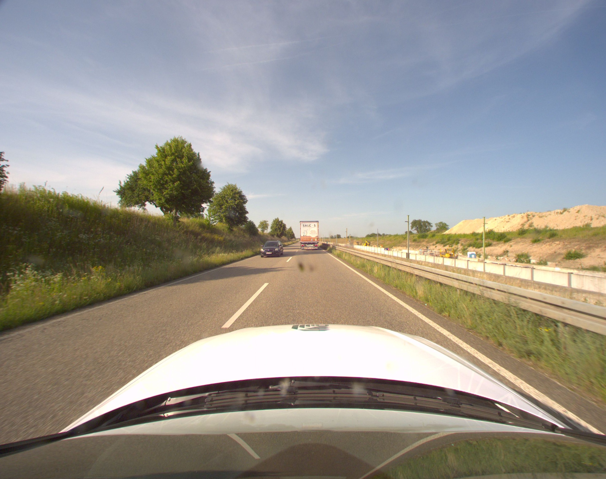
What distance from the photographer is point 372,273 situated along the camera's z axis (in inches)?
373

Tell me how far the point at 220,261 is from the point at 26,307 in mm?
9814

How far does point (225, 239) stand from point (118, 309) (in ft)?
75.0

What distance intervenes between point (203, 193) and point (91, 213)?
26.3 ft

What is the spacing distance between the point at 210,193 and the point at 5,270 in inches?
571

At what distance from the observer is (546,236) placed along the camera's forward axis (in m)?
46.8

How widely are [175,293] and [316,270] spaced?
20.6 ft

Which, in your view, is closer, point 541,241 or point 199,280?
point 199,280

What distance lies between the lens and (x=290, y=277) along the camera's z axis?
928cm

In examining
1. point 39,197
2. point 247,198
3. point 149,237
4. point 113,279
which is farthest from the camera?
point 247,198

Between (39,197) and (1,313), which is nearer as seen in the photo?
(1,313)

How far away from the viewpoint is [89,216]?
1262cm

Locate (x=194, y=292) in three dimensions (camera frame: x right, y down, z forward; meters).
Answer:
(-3.45, 1.65, 6.94)

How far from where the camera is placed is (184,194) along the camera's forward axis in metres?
20.7

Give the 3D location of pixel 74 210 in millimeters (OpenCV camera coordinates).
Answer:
(-12527, -1469, 12190)

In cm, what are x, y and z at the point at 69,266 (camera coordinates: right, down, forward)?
(-916, 106, 872)

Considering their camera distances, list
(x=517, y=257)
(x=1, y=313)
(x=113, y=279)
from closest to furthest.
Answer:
1. (x=1, y=313)
2. (x=113, y=279)
3. (x=517, y=257)

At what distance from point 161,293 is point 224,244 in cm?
1964

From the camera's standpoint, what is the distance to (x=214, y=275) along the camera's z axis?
10.5 meters

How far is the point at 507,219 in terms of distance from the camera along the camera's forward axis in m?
75.5

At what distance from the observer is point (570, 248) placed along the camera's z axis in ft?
128

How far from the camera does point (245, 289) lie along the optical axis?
7.12 meters

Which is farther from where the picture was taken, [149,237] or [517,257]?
[517,257]
